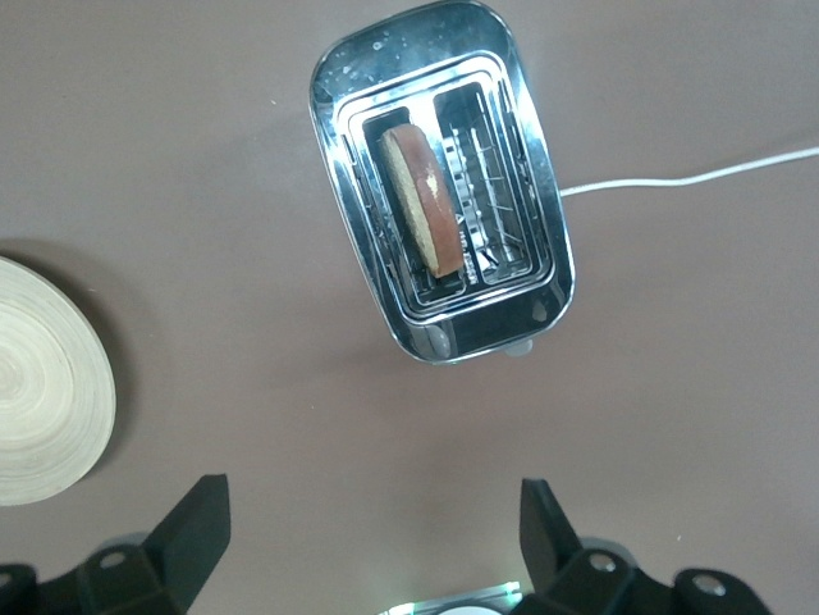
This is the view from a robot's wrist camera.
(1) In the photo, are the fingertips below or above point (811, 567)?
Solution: above
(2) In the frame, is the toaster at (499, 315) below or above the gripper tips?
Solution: above
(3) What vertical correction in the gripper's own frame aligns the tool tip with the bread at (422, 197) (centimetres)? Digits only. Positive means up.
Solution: 11.1
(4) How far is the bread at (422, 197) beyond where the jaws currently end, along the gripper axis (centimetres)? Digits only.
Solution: 15.6
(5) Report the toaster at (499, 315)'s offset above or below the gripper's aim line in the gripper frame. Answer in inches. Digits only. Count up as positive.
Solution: 1.2
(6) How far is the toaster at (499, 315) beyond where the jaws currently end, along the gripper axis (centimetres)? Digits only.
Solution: 21.6
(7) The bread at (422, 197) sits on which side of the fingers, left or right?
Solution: right
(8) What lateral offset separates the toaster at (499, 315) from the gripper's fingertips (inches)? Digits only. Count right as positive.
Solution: 3.1
